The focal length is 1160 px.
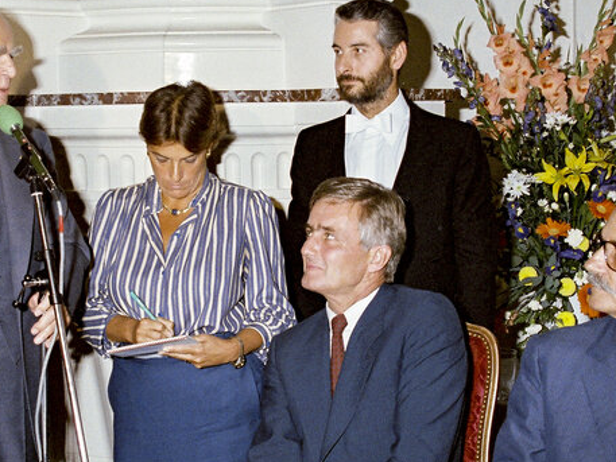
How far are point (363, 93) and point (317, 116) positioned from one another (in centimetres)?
38

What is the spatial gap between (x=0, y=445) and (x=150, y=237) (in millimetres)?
739

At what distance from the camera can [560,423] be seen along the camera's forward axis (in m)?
2.67

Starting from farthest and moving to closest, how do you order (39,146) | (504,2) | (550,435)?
(504,2) → (39,146) → (550,435)

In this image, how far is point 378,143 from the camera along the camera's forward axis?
380 cm

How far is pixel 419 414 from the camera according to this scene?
2.81 metres

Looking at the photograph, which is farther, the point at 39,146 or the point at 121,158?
the point at 121,158

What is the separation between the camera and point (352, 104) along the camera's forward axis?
3.83 metres

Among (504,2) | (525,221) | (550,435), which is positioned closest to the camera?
(550,435)

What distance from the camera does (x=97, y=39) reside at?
14.0 feet

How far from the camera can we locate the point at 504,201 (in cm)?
399

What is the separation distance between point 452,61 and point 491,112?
24 centimetres

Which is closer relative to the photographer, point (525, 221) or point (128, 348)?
point (128, 348)

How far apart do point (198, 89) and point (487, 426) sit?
133cm

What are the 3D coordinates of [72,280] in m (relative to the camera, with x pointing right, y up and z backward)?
(-0.69, -0.14, -3.37)

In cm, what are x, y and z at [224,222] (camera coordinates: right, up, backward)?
(-25, 2, -340)

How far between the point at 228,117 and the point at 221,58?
0.25m

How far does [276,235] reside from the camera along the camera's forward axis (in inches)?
137

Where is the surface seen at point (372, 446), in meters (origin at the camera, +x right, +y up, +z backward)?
(0.16, -0.53, -2.83)

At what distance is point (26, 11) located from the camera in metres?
4.31

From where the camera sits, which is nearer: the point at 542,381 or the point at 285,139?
the point at 542,381

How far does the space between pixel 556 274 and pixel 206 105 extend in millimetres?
1305

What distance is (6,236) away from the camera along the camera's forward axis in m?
3.10
